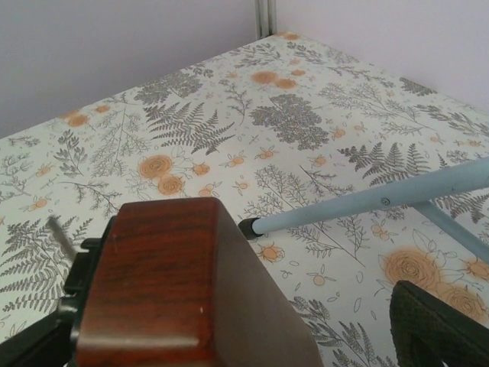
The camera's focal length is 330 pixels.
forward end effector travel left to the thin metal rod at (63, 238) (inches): 7.3
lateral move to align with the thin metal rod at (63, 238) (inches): left: 7.4
